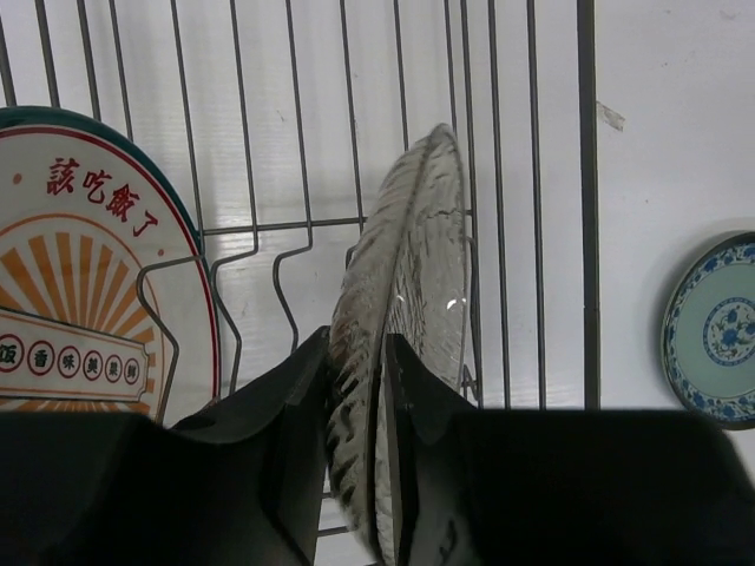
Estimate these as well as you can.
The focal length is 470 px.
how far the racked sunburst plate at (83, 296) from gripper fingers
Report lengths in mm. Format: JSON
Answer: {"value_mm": 121}
